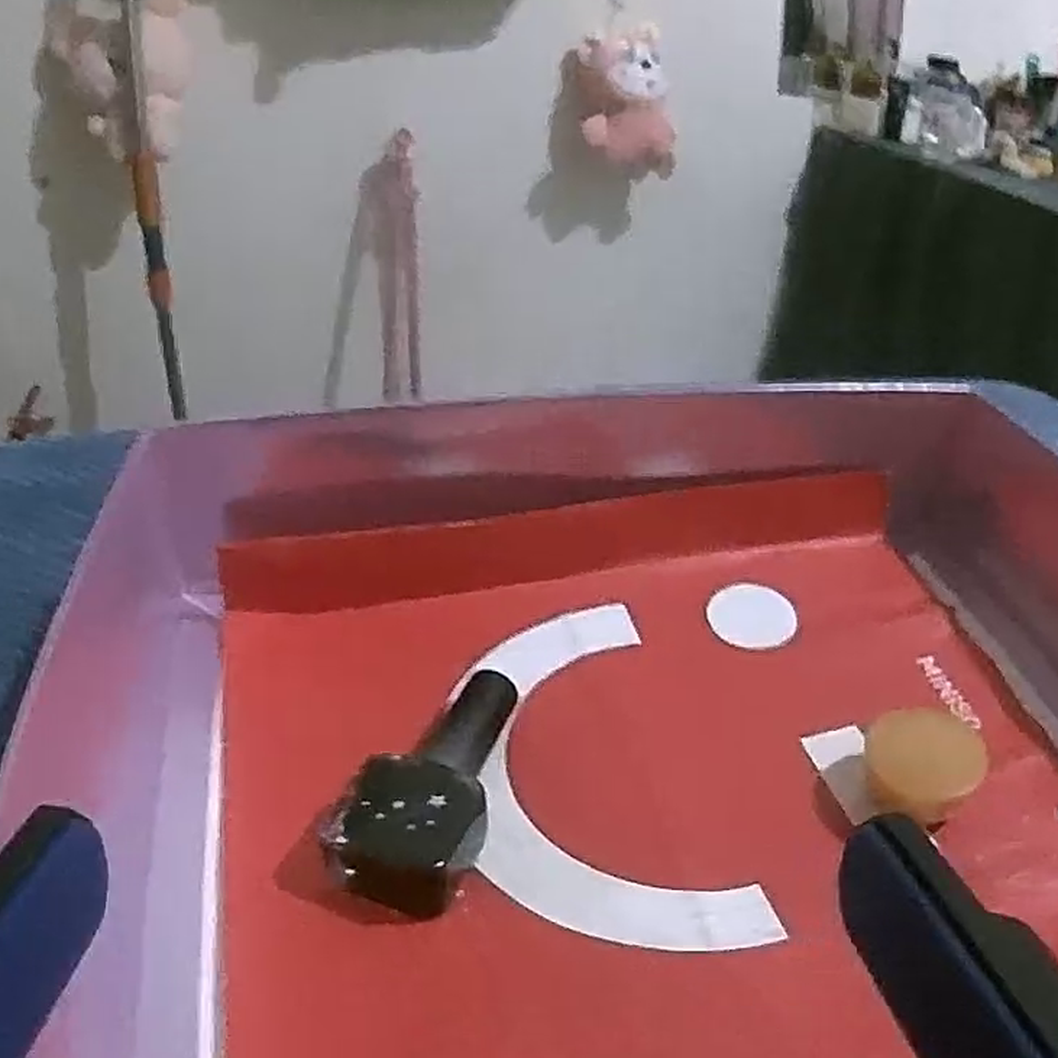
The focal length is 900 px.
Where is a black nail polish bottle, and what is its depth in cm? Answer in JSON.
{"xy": [408, 819], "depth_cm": 20.9}
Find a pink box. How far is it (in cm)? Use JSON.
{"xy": [86, 636], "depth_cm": 20.4}
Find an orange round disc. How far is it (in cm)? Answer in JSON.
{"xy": [921, 754], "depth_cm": 22.4}
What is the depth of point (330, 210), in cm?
128.0
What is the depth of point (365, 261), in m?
1.340
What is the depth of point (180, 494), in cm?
28.3
